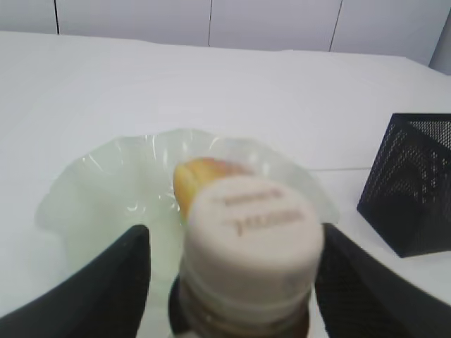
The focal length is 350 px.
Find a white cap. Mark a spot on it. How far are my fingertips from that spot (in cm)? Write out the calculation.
Where the fingertips would meet: pixel (232, 248), depth: about 12.0 cm
White cap: pixel (254, 239), depth: about 7.5 cm
Ahead = object depth - fingertip depth = 7.5 - 12.0 = -4.5 cm
Right of the fingertips: about 0.4 cm
Down from the fingertips: about -1.4 cm
Distance = sqrt(ahead^2 + right^2 + down^2) = sqrt((-4.5)^2 + 0.4^2 + (-1.4)^2) = 4.7 cm
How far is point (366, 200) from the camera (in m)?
0.356
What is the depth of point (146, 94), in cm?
58.7
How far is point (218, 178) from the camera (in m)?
0.281
